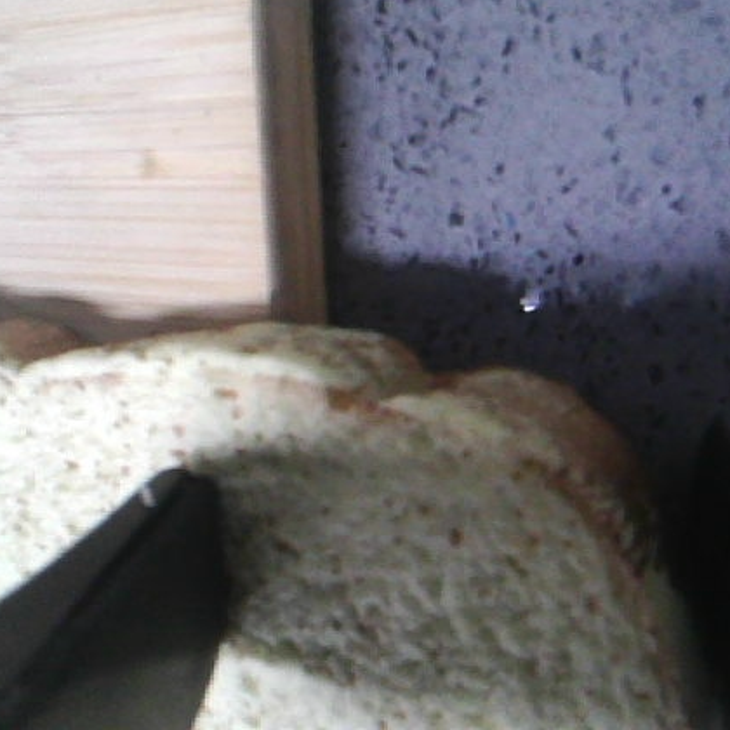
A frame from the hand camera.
Measured left/right from the fingertips, the wooden cutting board at x=98, y=117 sits 5.9 cm to the left.
The bread at x=442, y=551 sits 0.6 cm from the gripper's fingertips.
Looking through the wrist camera, the vertical separation between the gripper's forward line and the wooden cutting board at x=98, y=117 is 4.8 cm up.
